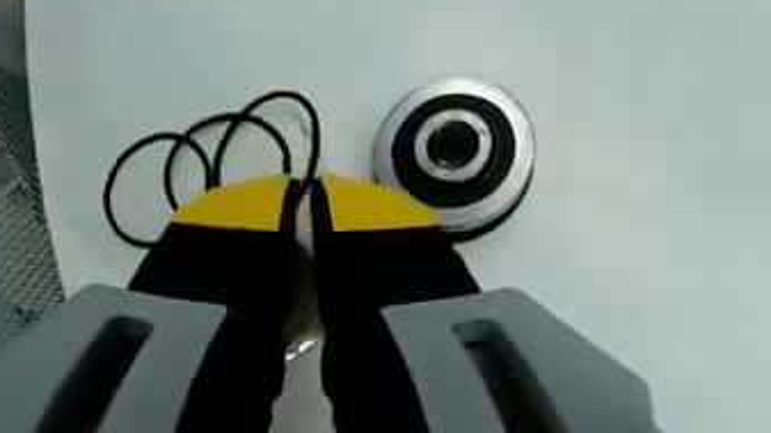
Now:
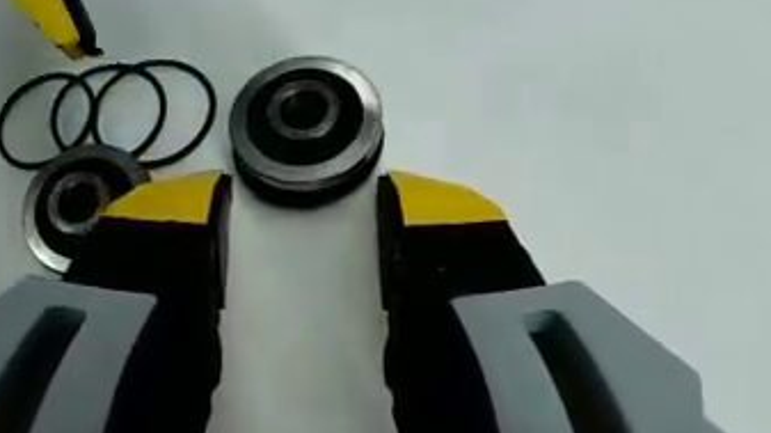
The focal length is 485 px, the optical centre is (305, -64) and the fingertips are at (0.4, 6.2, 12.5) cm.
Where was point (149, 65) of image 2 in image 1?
[256, 106]
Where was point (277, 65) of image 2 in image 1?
[414, 93]
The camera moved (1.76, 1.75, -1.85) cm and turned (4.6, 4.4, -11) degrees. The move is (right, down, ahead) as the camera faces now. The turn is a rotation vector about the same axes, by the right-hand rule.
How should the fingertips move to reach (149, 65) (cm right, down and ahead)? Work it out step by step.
Same point in image 1: (256, 106)
Lens distortion: small
Corrected for the turn = (256, 106) rotated by (-4.6, -4.4, 11) degrees = (179, 137)
Shift in y = 137 - 65 = 72 px
Pixels from centre = 137 - (-64) = 201 px
Depth = (focal length * move down - pixels from centre * move ahead) / shift = (485 * 1.75 - 201 * (-1.85)) / 72 = (848.75 - (-371.85)) / 72 = 1220.6 / 72 = 17.0 cm
Right of the camera: about -5.8 cm
Down from the camera: about 4.8 cm
From the fingertips = (right, down, depth) - fingertips = (-5.8, 4.8, 17.0) - (0.4, 6.2, 12.5) = (-6.2, -1.4, 4.5) cm
Between the fingers? no
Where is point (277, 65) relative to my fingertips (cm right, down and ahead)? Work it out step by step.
Same point in image 1: (414, 93)
Lens distortion: small
Corrected for the turn = (414, 93) rotated by (-4.6, -4.4, 11) degrees = (342, 150)
Shift in y = 150 - 65 = 85 px
Pixels from centre = 150 - (-64) = 214 px
Depth = (focal length * move down - pixels from centre * move ahead) / shift = (485 * 1.75 - 214 * (-1.85)) / 85 = (848.75 - (-395.9)) / 85 = 1244.65 / 85 = 14.6 cm
Right of the camera = (x - centre x) * depth / focal length = (277 - 305) * 14.6 / 485 = -0.8 cm
Down from the camera = (y - centre y) * depth / focal length = (65 - (-64)) * 14.6 / 485 = 3.9 cm
From the fingertips = (right, down, depth) - fingertips = (-0.8, 3.9, 14.6) - (0.4, 6.2, 12.5) = (-1.2, -2.3, 2.1) cm
Between the fingers? no
